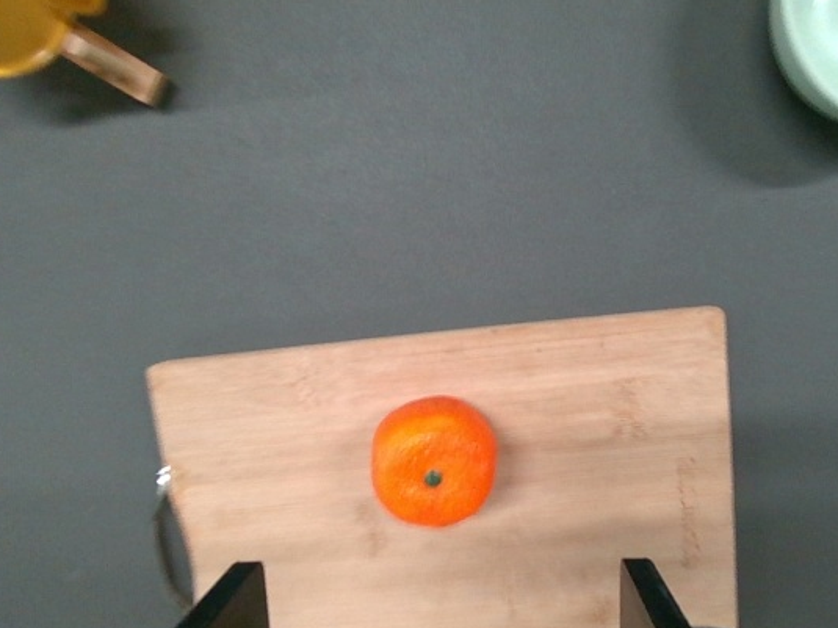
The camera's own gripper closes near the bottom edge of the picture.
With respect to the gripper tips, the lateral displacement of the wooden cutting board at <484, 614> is 1 cm to the right.
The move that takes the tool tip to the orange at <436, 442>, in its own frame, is 1 cm to the left, 2 cm up and 13 cm forward.
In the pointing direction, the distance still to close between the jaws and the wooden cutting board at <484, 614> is 20 cm.
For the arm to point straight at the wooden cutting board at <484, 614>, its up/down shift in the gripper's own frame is 10 cm down.
